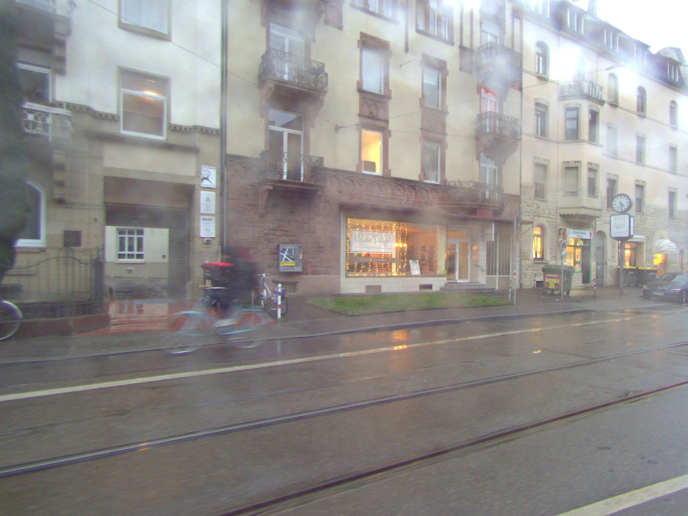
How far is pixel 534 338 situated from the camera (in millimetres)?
8892

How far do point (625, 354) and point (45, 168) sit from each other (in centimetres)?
1547

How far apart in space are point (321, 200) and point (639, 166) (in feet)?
87.0

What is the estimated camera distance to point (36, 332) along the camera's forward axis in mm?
8963

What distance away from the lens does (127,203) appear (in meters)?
15.9

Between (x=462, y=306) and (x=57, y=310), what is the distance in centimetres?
1100

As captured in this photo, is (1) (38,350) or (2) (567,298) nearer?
(1) (38,350)

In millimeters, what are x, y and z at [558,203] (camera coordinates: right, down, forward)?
(12969, -3188, 26193)

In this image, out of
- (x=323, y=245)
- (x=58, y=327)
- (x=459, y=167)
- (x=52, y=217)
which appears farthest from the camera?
(x=459, y=167)

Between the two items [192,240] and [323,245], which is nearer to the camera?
[192,240]

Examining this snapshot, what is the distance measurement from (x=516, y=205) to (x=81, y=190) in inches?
803

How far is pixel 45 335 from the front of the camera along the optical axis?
8953mm

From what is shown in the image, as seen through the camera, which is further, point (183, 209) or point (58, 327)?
point (183, 209)

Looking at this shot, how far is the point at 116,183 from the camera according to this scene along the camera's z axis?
1567cm

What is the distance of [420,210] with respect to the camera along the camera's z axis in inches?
794

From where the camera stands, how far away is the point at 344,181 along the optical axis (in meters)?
19.2

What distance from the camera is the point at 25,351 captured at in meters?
7.81

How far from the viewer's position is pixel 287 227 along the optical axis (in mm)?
17886

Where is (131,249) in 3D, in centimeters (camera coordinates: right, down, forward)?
(-1647, -66, 3658)

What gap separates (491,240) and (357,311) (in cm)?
1388

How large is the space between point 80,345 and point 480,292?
13.9m

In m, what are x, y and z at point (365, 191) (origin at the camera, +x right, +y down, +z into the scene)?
(1.00, -2.79, 19.70)

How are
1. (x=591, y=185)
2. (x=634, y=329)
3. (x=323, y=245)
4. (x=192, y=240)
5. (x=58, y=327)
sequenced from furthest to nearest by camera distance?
1. (x=591, y=185)
2. (x=323, y=245)
3. (x=192, y=240)
4. (x=634, y=329)
5. (x=58, y=327)
